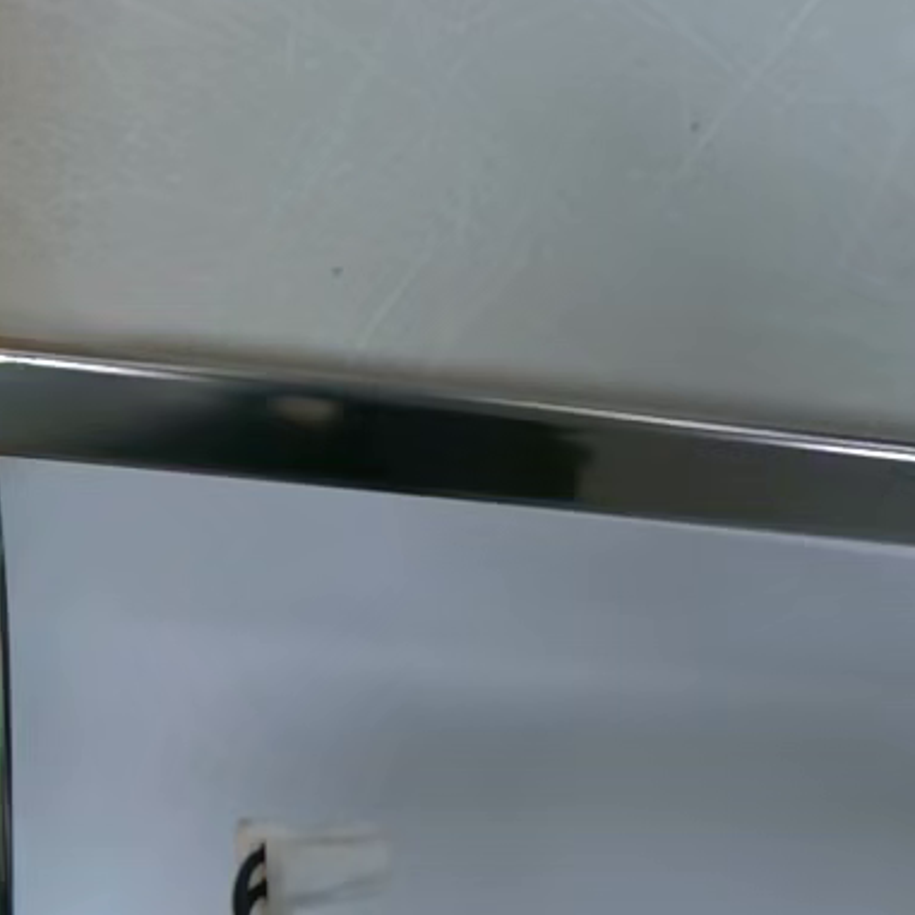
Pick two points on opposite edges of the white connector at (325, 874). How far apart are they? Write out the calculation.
True size ≈ 2.0 cm
Edge pixels: (267, 874), (385, 874)
Size in the image = 385 - 267 = 118 px
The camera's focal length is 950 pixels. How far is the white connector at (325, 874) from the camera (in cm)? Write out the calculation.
Distance from the camera = focal length × true size / size in the image = 950 × 2.0 / 118 = 16.1 cm
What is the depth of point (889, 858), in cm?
17.1
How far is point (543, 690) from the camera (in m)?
0.150
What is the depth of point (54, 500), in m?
0.130
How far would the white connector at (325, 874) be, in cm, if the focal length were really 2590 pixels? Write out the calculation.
Distance from the camera = focal length × true size / size in the image = 2590 × 2.0 / 118 = 43.9 cm
